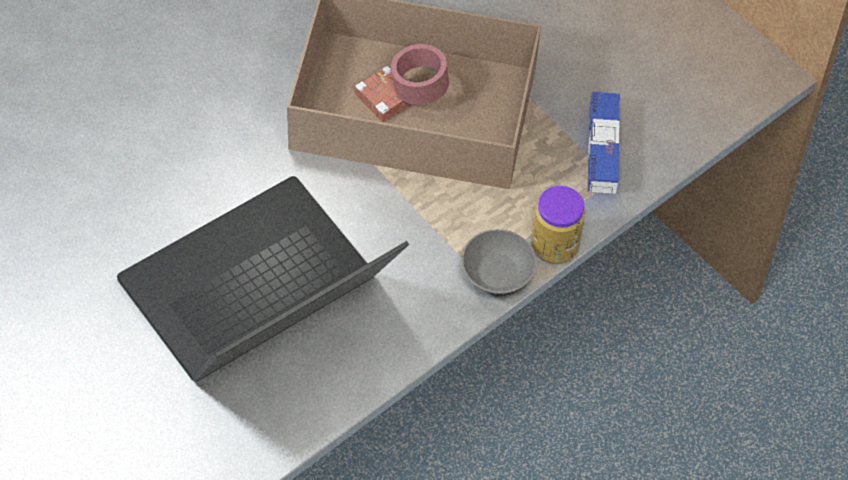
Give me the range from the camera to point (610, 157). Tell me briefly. Depth: 3.60 m.
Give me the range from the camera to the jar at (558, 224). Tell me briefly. Depth: 3.44 m.
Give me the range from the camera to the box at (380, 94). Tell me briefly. Depth: 3.67 m.
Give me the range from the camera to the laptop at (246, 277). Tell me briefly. Depth: 3.49 m.
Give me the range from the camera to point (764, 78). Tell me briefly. Depth: 3.76 m.
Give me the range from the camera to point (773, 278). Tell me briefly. Depth: 4.41 m.
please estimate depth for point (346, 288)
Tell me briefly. Close to 3.40 m.
